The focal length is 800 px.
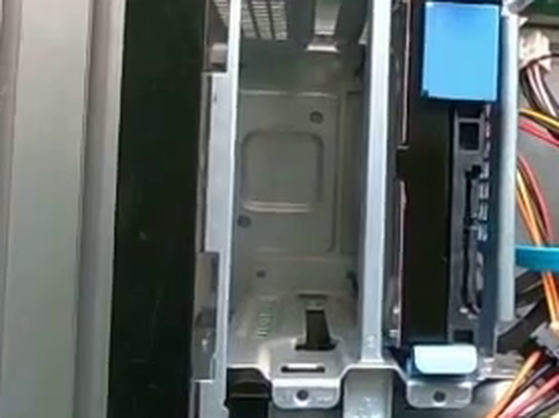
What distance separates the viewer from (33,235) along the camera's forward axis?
37.4cm

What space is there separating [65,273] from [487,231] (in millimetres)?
219

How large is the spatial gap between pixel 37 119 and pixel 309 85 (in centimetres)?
12.4

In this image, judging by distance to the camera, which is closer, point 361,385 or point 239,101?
point 361,385

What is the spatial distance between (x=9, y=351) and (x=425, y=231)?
0.234m

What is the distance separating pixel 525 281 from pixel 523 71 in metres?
0.102

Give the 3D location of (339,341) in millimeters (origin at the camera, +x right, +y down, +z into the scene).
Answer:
(19, 41, 251)

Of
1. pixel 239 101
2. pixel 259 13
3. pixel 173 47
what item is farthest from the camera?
pixel 239 101

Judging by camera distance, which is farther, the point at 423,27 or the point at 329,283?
the point at 329,283

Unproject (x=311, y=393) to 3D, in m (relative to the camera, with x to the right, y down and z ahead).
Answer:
(0.009, 0.047, 0.209)

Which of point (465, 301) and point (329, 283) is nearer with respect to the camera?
point (465, 301)

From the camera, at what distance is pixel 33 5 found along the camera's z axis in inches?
14.57

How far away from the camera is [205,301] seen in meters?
0.199

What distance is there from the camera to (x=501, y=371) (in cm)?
21.3

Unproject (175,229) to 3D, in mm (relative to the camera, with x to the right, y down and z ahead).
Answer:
(-24, 4, 194)

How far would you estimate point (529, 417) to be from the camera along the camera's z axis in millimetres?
187

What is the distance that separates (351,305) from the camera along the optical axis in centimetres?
32.8

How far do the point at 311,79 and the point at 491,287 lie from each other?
17.0cm

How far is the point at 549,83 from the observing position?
13.97 inches

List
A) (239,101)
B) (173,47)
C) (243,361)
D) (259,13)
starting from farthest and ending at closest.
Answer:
1. (239,101)
2. (259,13)
3. (243,361)
4. (173,47)

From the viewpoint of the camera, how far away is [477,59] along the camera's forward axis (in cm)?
20.7

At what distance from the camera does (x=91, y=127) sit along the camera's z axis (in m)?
0.372

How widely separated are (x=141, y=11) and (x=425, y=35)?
0.240ft
